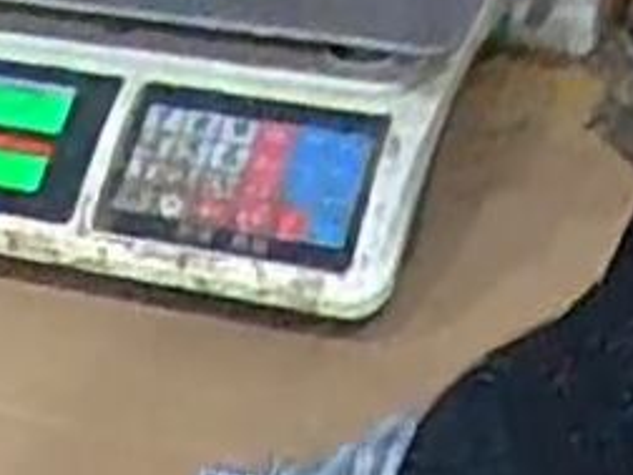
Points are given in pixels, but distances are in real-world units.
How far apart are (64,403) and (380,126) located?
19.5 centimetres

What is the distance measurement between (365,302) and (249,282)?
52 mm

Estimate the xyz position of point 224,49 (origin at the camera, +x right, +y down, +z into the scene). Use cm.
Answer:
(-4.4, -9.1, 82.3)

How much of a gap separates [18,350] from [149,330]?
0.060 meters

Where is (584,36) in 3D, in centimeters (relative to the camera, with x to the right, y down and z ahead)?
(15.6, -11.9, 103.4)

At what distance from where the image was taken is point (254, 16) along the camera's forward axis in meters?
0.842

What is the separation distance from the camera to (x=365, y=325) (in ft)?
2.540

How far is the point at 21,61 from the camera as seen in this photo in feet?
2.726

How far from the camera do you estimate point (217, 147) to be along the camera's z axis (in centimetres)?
79.9

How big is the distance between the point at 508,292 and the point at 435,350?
6.0 centimetres

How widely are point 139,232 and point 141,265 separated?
16 millimetres

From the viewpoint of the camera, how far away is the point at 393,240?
2.543 feet

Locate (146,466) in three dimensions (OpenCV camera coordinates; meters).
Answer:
(-0.077, 0.105, 0.775)

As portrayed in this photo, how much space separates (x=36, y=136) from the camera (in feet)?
2.654

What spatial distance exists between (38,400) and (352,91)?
0.208 metres

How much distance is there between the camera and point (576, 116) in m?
0.978

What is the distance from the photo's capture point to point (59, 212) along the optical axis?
784 millimetres

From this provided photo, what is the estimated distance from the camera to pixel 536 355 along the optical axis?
0.373 metres
